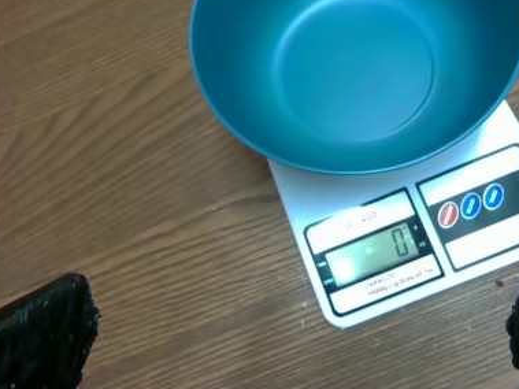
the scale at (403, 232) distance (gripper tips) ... 7.0 in
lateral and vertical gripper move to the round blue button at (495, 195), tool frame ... right: 4.3 in, down: 2.8 in
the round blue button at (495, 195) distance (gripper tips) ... 7.9 in
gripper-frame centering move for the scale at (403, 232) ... right: 2.1 in, down: 3.6 in
